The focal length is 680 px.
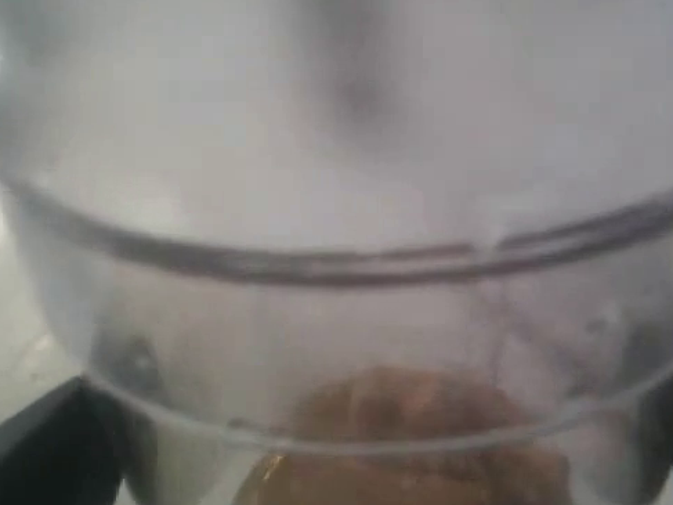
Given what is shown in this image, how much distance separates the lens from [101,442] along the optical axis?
117 mm

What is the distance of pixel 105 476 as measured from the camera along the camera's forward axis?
11.8 cm

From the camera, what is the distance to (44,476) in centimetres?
10.1

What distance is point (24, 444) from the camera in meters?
0.10

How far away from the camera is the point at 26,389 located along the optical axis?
9.49 inches

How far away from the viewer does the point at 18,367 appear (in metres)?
0.25

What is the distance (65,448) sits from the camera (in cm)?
10.6

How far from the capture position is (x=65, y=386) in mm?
111
